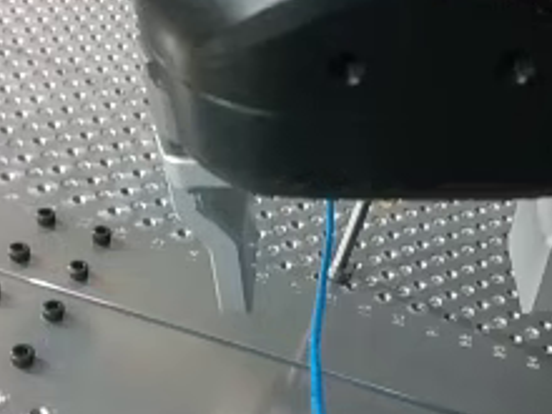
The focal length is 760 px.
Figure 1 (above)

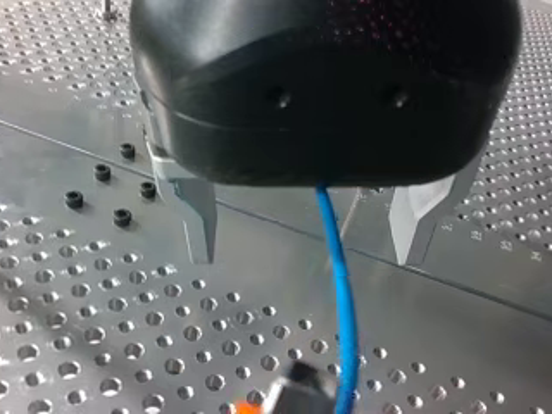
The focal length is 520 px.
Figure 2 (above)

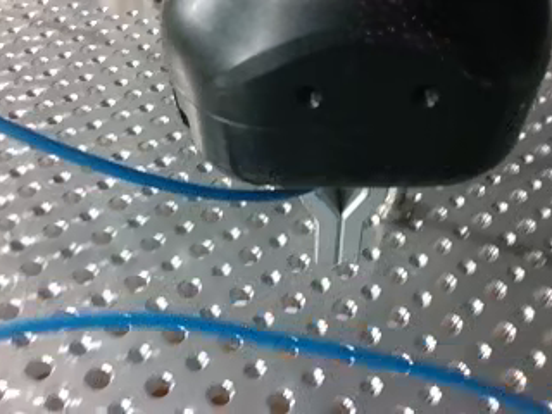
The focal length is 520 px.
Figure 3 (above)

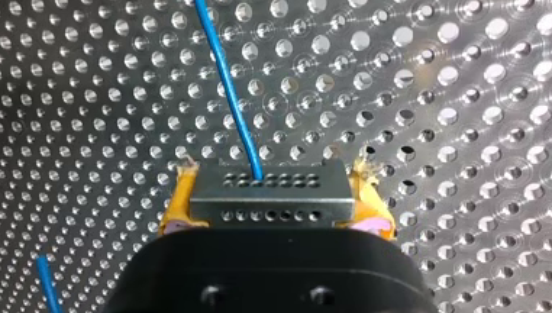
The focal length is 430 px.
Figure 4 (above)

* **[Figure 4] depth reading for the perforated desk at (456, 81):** 8.1 inches.
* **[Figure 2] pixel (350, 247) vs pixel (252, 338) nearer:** Pixel (252, 338).
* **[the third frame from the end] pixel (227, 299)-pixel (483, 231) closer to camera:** Pixel (227, 299).
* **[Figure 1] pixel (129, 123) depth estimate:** 19.8 inches.
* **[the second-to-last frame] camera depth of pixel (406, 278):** 8.3 inches.
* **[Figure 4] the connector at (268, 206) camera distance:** 4.6 inches.
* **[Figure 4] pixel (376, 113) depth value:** 8.9 inches.
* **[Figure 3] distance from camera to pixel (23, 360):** 7.1 inches.
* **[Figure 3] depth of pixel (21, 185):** 9.2 inches.
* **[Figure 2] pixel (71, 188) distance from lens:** 12.3 inches.
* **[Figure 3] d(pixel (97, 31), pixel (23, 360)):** 8.8 inches.
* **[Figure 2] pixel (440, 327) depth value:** 11.4 inches.
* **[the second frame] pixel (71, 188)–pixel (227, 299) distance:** 4.7 inches.
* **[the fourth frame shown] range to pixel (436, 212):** 9.3 inches.
